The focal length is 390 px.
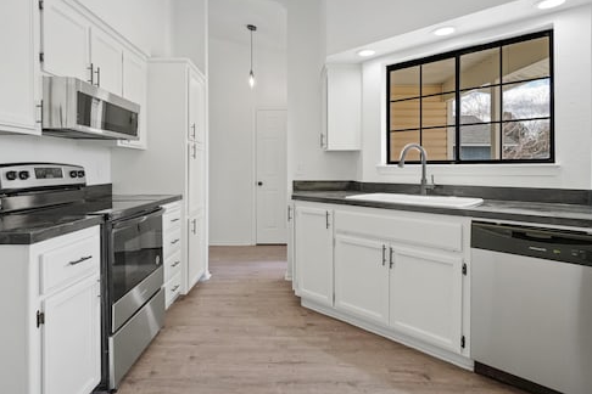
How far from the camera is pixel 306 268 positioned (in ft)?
10.5

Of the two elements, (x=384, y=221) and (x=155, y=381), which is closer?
(x=155, y=381)

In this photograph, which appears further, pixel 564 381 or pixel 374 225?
pixel 374 225

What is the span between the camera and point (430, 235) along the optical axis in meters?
2.35

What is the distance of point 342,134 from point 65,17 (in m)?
2.30

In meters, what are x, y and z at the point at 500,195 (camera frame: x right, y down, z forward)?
(1.41, -0.02, 2.73)

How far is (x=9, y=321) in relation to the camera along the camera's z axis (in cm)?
140

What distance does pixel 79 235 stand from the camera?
1.72 m

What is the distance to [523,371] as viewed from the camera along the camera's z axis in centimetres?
204

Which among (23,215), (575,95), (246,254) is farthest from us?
(246,254)

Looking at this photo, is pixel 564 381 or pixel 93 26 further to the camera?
pixel 93 26

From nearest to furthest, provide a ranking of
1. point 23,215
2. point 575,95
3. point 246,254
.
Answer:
point 23,215
point 575,95
point 246,254

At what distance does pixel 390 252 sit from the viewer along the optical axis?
8.40ft

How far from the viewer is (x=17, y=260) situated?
139 cm

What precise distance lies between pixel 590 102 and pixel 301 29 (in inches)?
105

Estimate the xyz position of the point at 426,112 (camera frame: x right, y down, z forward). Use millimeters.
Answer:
(1106, -721, 3291)

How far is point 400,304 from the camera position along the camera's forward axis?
2542mm

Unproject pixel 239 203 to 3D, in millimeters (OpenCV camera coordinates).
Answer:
(-893, 95, 6120)

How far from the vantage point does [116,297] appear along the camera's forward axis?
2047 millimetres

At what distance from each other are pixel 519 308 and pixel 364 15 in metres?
2.39

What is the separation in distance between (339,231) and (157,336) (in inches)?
57.7

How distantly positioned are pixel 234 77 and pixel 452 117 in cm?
384

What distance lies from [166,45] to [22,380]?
10.7 ft
